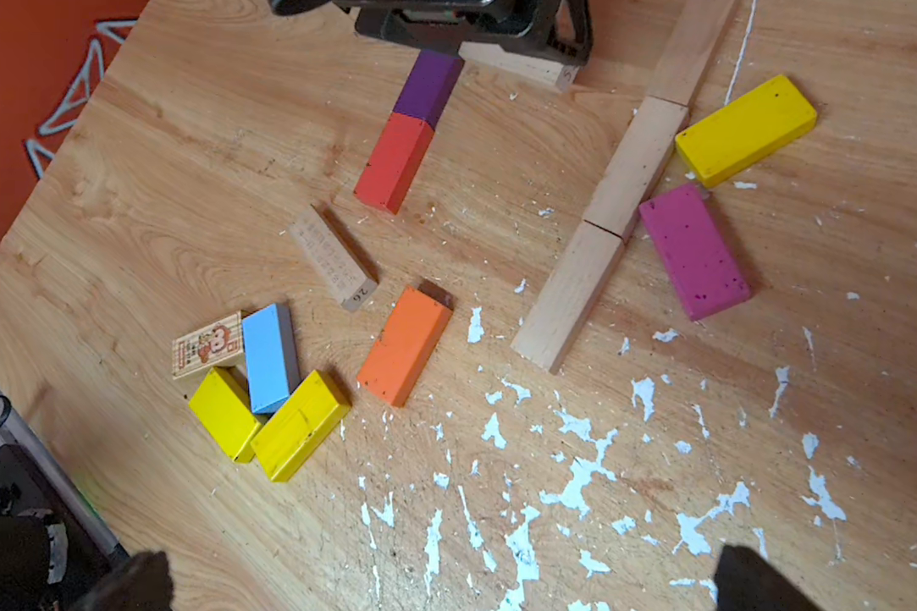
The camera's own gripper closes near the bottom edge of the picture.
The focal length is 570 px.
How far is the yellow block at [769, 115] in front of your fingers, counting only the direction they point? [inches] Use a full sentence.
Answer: Ignoring sideways offset, the yellow block at [769, 115] is ahead of the fingertips along the gripper's pointing direction by 9.0 inches.
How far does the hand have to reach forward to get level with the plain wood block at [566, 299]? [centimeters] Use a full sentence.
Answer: The remaining forward travel before the fingers are even with the plain wood block at [566, 299] is 19.7 centimeters.
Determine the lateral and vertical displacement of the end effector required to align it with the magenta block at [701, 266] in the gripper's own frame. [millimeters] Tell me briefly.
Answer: Move 123 millimeters to the right and 40 millimeters down.
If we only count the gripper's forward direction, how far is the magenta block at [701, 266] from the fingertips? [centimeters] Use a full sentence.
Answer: Counting only the direction the gripper points, the magenta block at [701, 266] is ahead of the jaw tips by 18.5 centimeters.
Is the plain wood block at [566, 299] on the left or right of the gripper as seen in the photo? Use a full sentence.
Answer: Relative to the end effector, the plain wood block at [566, 299] falls on the right.
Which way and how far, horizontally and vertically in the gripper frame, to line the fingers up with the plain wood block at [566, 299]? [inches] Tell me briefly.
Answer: Move 2.4 inches to the right and 2.5 inches down.
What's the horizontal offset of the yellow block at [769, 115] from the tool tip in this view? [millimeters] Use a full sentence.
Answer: The left/right gap between the gripper fingers and the yellow block at [769, 115] measures 163 millimeters to the right.
